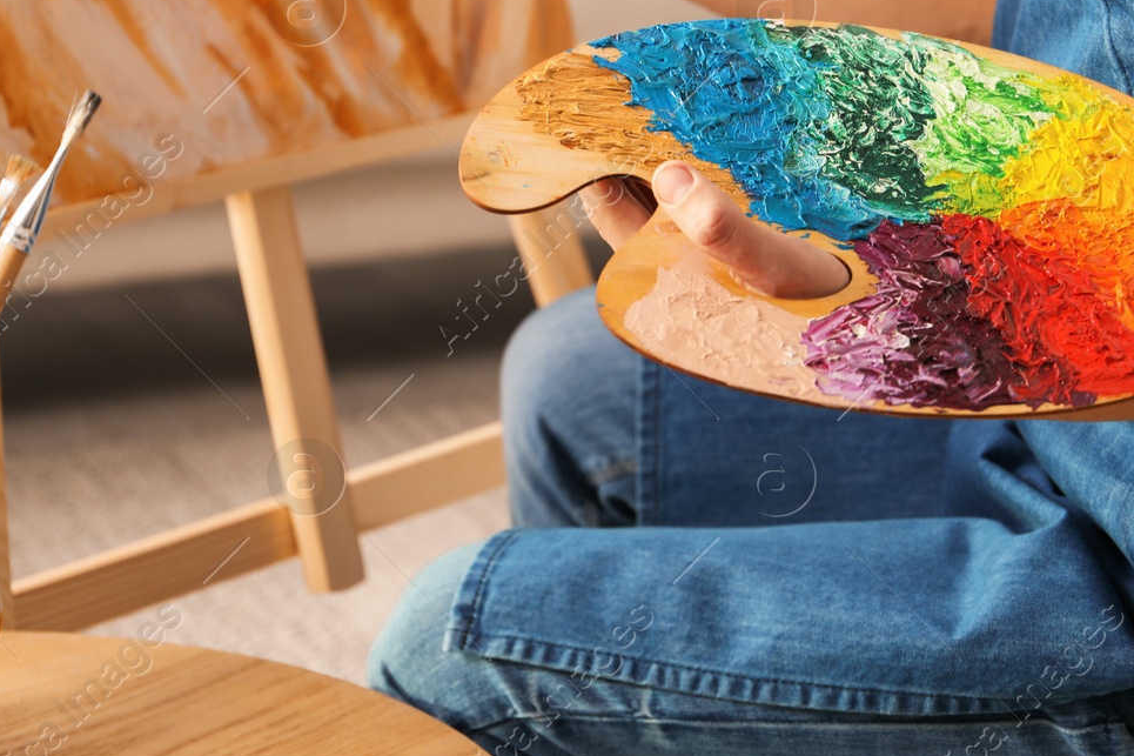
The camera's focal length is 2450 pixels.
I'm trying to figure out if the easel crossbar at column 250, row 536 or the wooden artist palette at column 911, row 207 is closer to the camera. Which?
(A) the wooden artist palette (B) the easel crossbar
(A)

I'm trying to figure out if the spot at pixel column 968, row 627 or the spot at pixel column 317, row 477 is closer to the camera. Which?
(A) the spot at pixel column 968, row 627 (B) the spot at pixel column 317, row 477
(A)

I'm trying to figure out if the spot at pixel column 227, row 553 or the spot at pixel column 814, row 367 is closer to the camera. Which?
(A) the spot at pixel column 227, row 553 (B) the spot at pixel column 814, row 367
(B)

